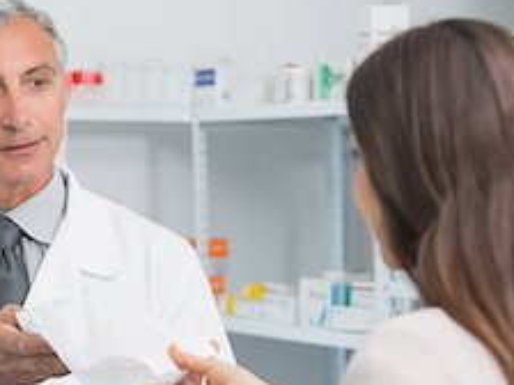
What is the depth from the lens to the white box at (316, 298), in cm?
373.1
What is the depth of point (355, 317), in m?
3.633
